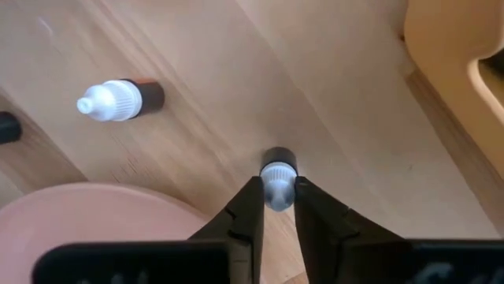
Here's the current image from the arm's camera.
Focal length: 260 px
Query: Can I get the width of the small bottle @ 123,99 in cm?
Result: 1.8
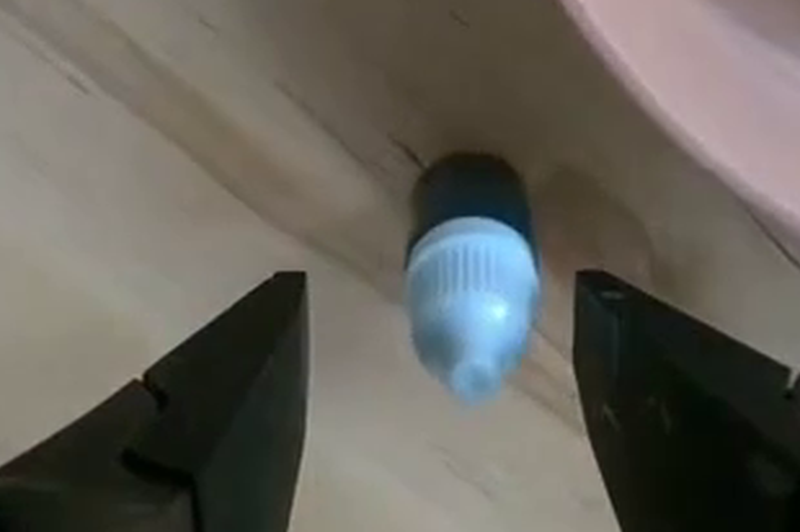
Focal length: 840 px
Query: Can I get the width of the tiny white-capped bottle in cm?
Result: 1.6
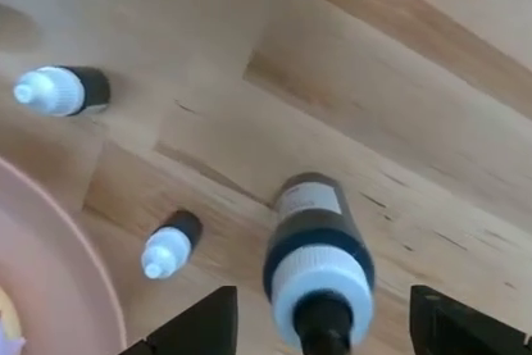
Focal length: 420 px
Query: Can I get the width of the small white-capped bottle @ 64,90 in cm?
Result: 1.7
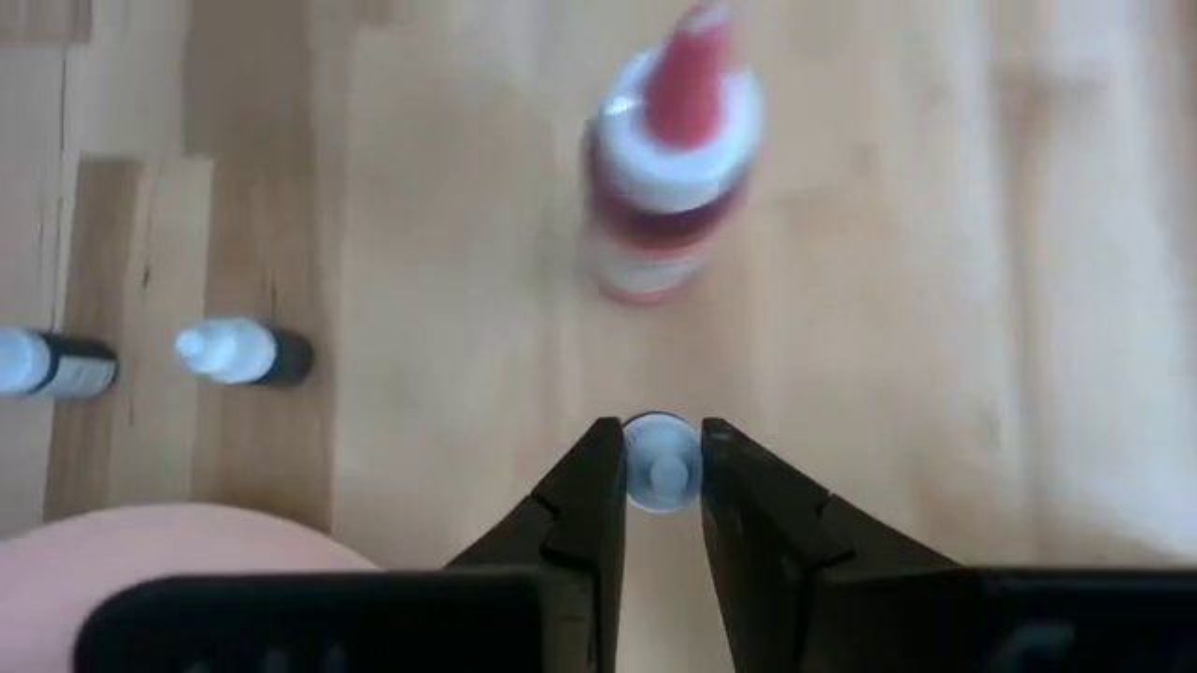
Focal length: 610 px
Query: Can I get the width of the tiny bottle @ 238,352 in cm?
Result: 1.8
